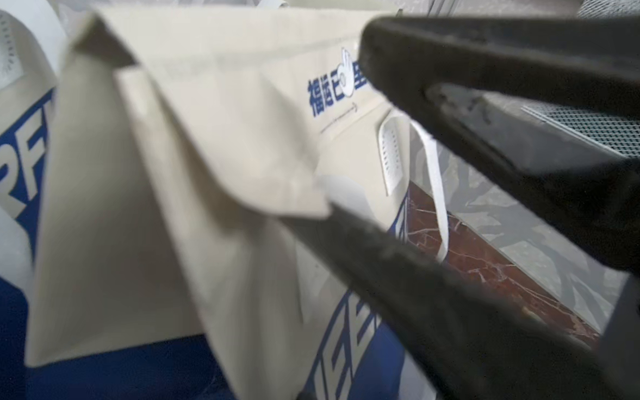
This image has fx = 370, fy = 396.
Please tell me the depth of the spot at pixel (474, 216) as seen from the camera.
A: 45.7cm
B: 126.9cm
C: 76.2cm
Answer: C: 76.2cm
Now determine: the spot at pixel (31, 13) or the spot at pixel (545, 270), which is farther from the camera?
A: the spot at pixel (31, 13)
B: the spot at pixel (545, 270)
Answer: B: the spot at pixel (545, 270)
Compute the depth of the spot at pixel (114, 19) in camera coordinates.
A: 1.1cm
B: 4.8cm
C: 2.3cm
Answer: B: 4.8cm
